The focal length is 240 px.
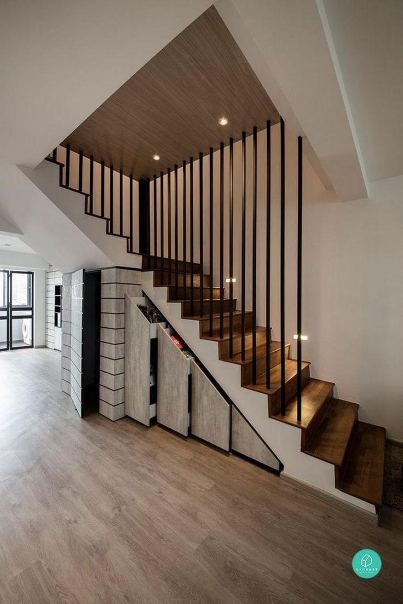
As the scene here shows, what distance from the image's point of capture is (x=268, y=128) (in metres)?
2.13

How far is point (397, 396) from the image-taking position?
7.55 feet

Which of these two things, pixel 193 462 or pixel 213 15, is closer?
pixel 213 15

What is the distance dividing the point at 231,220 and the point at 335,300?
4.75 ft

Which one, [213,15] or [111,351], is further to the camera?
[111,351]

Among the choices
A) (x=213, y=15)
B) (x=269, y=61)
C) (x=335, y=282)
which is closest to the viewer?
(x=269, y=61)

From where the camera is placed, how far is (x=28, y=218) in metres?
2.96

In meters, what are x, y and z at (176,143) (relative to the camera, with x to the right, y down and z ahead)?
(-0.26, -1.67, 2.54)

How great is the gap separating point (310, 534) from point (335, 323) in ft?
5.97

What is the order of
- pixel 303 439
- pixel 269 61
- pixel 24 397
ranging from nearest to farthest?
1. pixel 269 61
2. pixel 303 439
3. pixel 24 397

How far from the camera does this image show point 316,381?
269 cm

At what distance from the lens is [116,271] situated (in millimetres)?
2756

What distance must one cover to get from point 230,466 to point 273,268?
216 centimetres

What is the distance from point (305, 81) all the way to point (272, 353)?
2.10 m

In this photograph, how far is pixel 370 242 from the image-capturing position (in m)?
2.40

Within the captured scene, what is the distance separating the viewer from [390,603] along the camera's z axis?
1.14 metres

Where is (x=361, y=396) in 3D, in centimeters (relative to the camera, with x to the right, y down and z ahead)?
(164, 98, 247)

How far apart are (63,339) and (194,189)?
125 inches

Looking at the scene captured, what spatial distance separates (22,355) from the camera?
6.19 m

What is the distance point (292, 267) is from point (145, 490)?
2583 mm

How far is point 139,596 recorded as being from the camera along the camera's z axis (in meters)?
1.16

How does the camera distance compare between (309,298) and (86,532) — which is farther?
(309,298)

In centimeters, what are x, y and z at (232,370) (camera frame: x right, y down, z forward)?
(28, 60, 212)
